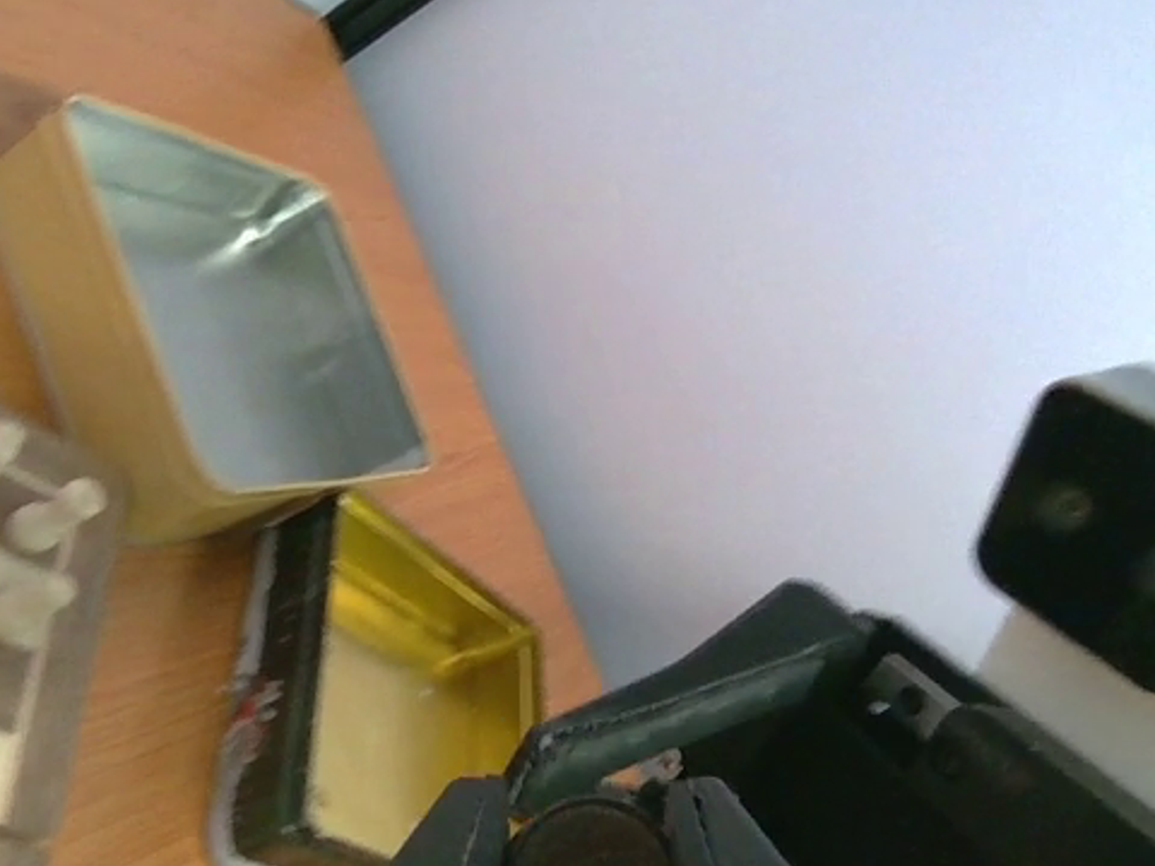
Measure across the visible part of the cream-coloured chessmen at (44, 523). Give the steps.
True span ≈ 3.6 cm
Edge pixels: (10, 541), (104, 493)
Span in pixels = √((104 − 10)² + (541 − 493)²) = 106 px
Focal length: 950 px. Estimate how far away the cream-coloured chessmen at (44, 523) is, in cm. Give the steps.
Distance from the camera = focal length × true span / span in pixels = 950 × 3.6 / 106 = 32.3 cm
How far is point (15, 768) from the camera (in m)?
0.285
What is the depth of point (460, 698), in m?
0.549
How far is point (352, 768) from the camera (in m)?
0.449
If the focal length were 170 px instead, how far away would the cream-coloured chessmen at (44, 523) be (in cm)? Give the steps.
Distance from the camera = focal length × true span / span in pixels = 170 × 3.6 / 106 = 5.8 cm
